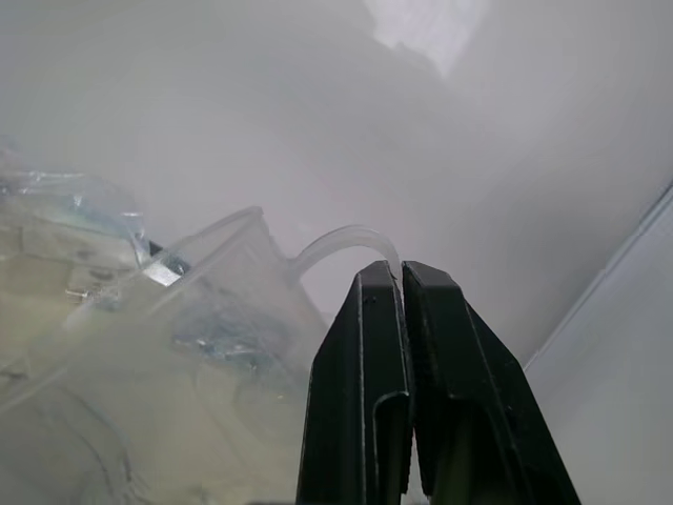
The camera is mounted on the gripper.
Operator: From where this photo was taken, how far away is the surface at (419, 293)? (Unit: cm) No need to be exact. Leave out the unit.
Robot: 8
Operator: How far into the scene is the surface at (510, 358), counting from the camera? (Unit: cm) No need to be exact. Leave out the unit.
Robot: 8
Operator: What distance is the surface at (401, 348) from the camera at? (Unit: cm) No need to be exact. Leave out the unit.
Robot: 7
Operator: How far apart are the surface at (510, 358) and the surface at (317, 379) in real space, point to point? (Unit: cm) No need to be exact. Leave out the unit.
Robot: 4
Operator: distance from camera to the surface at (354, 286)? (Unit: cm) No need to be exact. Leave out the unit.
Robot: 8
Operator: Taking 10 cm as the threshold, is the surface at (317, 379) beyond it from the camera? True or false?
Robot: false
